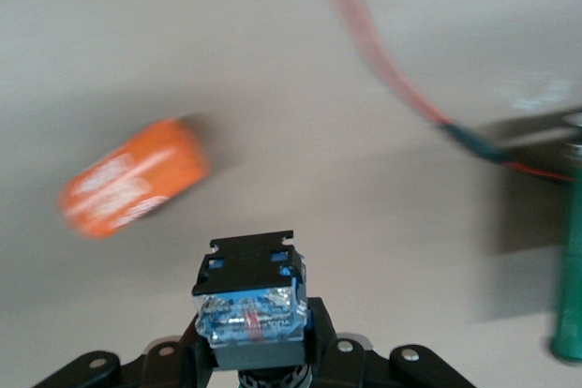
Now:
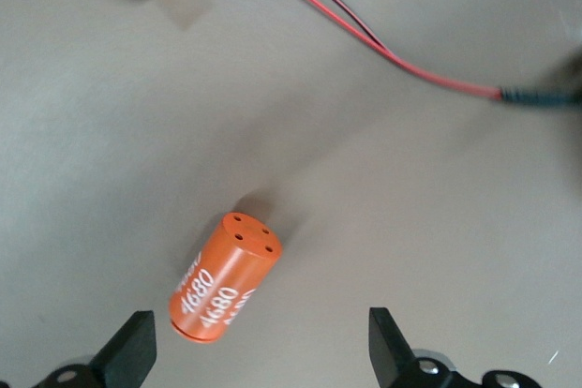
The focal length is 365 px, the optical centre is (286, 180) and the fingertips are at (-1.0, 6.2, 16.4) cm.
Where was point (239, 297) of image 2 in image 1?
[150, 196]
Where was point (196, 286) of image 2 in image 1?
[108, 169]
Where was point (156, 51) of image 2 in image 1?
out of view
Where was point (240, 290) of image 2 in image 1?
[156, 188]
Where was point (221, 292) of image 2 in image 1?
[134, 182]
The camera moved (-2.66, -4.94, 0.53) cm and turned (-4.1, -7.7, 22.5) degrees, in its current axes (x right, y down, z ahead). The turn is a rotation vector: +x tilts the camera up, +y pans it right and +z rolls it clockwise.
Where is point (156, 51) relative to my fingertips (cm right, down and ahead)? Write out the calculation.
Match in image 1: out of view, so can't triangulate
Estimated depth ≈ 20.5 cm
Right of the camera = (x − centre x) × depth ÷ focal length = (156 − 286) × 20.5 ÷ 365 = -7.3 cm
Down from the camera = (y − centre y) × depth ÷ focal length = (51 − 180) × 20.5 ÷ 365 = -7.2 cm
Offset = (right, down, depth) − fingertips = (-7.3, -7.2, 20.5) − (-1.0, 6.2, 16.4) = (-6.3, -13.4, 4.1) cm
Would closing now pinch that exact spot? no
